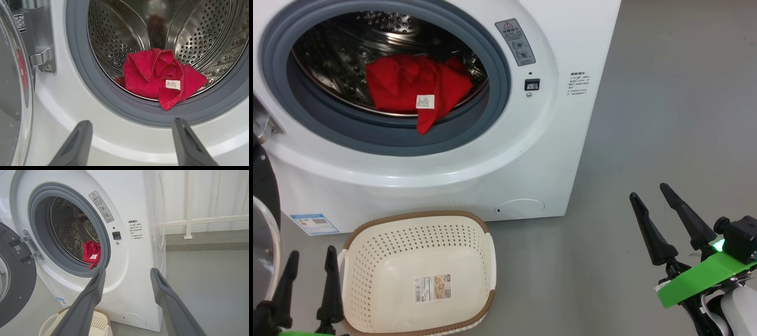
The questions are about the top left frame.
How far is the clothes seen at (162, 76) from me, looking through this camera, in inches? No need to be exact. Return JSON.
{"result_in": 17}
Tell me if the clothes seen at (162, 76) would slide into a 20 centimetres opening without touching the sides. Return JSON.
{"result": true}
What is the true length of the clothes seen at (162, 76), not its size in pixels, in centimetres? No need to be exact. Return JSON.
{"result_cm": 16}
